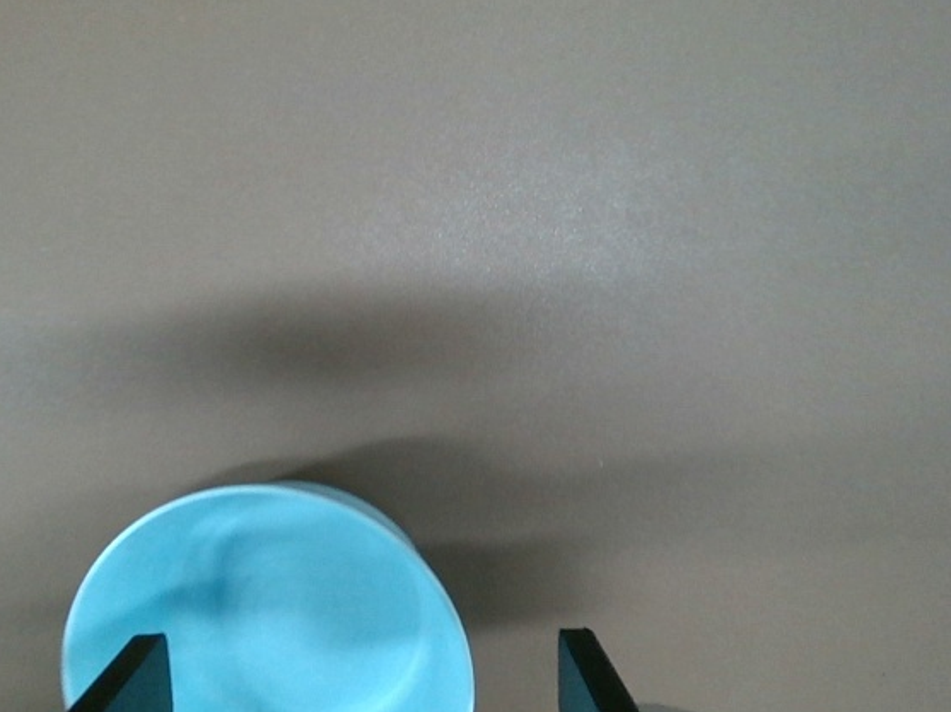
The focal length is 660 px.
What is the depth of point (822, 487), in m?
0.219
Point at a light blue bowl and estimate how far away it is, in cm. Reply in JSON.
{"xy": [320, 651], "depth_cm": 23.7}
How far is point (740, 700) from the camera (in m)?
0.233
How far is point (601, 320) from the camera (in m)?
0.214
